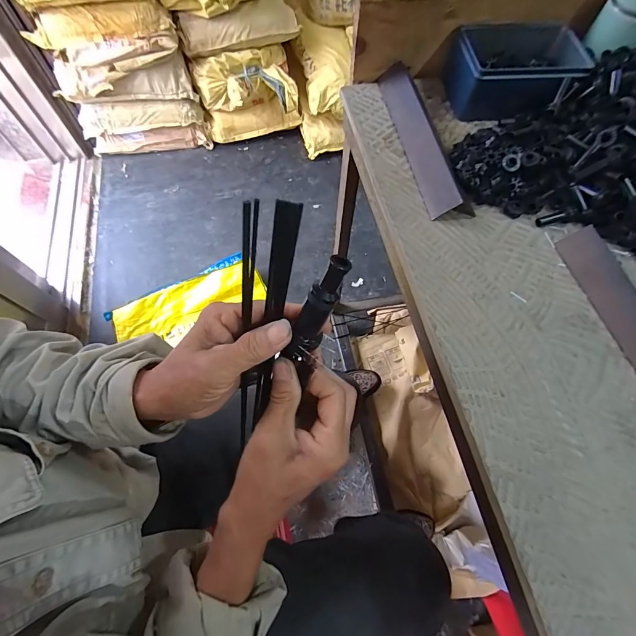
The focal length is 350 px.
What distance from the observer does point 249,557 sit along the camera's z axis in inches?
8.76

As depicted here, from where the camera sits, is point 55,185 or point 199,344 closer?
point 199,344

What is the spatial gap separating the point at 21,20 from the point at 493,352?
1773mm

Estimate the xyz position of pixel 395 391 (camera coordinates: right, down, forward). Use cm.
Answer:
(21.7, 20.5, 97.3)

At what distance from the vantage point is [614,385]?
11.98 inches

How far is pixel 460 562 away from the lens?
83.2cm

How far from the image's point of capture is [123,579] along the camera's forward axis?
0.25m

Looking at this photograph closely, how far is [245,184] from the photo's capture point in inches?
59.62

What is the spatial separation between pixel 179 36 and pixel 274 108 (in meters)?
0.42

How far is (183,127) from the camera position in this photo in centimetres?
150.2

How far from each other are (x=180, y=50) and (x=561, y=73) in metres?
1.41

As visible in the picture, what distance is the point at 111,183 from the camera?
4.989ft

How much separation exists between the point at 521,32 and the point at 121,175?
1603 millimetres

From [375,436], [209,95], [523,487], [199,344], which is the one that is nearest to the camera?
[199,344]

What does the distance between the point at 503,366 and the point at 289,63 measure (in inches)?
72.19

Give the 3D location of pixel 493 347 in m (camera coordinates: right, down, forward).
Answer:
(0.159, 0.027, 0.315)

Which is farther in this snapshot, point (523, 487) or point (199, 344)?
point (523, 487)

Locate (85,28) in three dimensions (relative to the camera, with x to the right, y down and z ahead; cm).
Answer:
(-80.5, -100.1, 120.1)

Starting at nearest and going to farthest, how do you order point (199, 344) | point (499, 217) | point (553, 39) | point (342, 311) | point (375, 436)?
point (199, 344), point (499, 217), point (553, 39), point (375, 436), point (342, 311)

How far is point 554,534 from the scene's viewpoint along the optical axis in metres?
0.25

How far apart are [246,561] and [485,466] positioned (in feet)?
0.62

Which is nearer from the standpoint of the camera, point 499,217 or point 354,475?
point 499,217

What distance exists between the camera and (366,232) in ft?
4.59
